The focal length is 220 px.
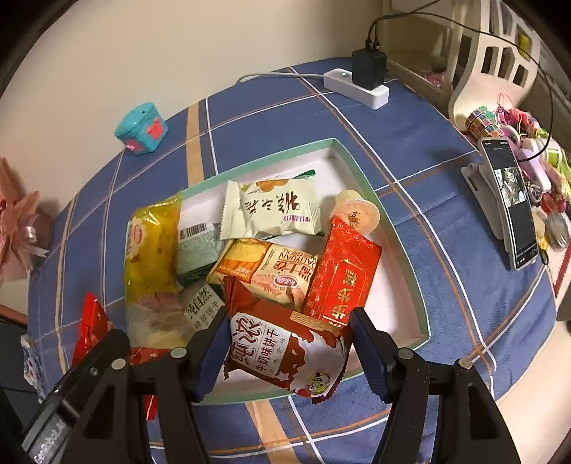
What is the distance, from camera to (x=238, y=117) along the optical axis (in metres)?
0.320

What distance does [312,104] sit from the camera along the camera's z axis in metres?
0.304

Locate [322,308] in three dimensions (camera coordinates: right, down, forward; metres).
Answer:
(0.026, 0.046, 0.168)

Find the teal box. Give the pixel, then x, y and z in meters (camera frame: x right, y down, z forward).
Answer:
(141, 128), at (-0.270, -0.225, 0.288)

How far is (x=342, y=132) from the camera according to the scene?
271mm

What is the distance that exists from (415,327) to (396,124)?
0.285 meters

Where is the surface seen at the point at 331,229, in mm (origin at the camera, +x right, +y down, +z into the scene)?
(37, -19, 188)

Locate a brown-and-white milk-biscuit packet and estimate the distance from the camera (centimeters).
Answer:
(282, 352), 9.8 centimeters

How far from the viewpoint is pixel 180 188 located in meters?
0.283

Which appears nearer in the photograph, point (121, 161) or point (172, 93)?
point (172, 93)

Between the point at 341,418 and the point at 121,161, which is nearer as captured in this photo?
the point at 341,418

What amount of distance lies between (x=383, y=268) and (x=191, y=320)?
0.622 ft

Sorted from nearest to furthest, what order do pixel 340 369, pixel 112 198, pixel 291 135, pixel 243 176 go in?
pixel 340 369, pixel 243 176, pixel 291 135, pixel 112 198

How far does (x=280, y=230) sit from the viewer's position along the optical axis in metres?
0.190

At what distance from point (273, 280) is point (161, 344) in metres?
0.132

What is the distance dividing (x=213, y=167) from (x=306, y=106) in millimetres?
182

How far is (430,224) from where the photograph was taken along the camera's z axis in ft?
0.675

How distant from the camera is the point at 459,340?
0.159 meters

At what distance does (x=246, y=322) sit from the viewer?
4.05 inches
